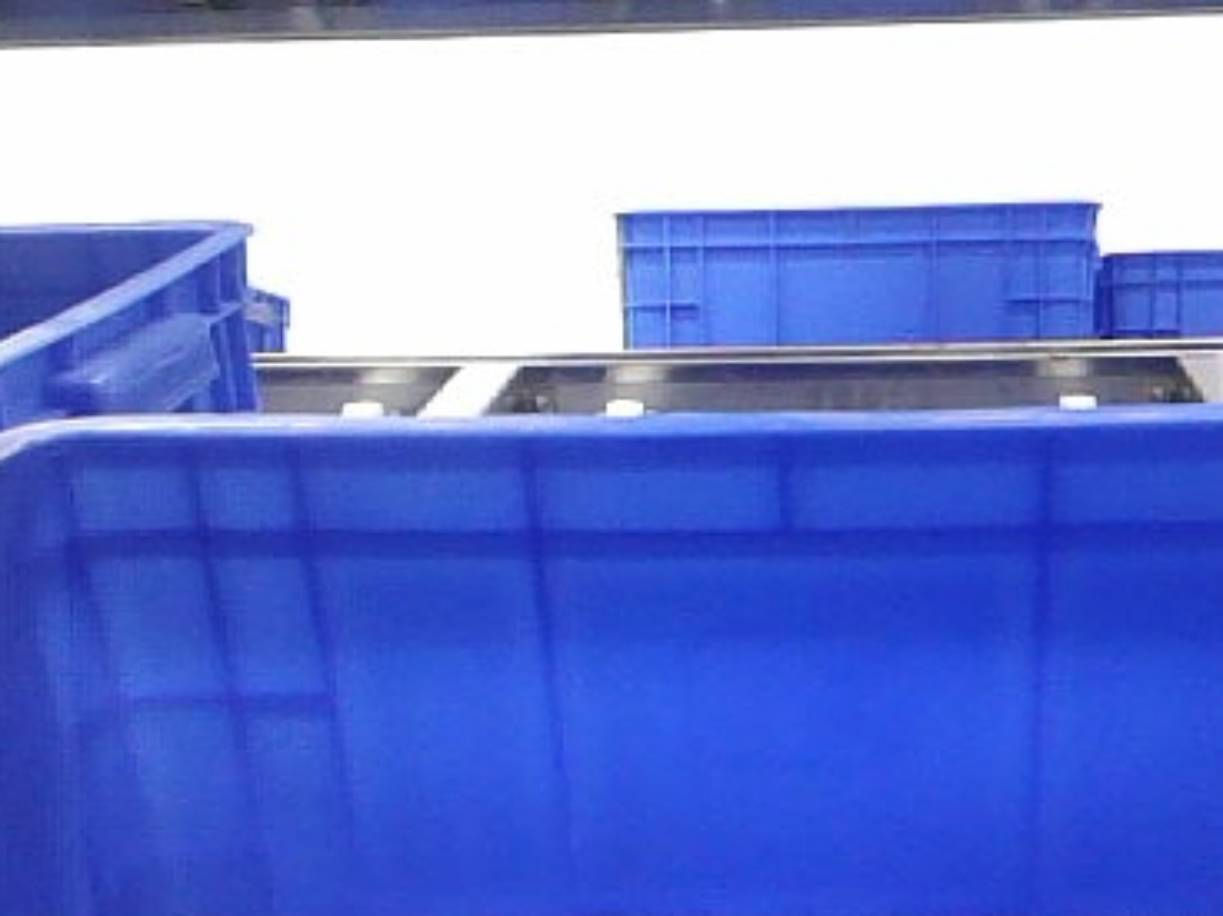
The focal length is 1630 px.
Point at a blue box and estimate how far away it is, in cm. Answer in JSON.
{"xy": [258, 827], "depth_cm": 48.0}
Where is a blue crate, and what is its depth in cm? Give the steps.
Pixel: (991, 271)
Edge pixels: (625, 281), (1094, 269)
Apparent size = sqrt((1094 - 625)^2 + (281 - 269)^2) = 469 px
Physical size ≈ 38.6 cm
Depth = focal length * physical size / apparent size = 1630 * 38.6 / 469 = 134.2 cm
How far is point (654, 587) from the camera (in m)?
0.442
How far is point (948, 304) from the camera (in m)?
1.347
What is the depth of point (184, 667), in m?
0.460
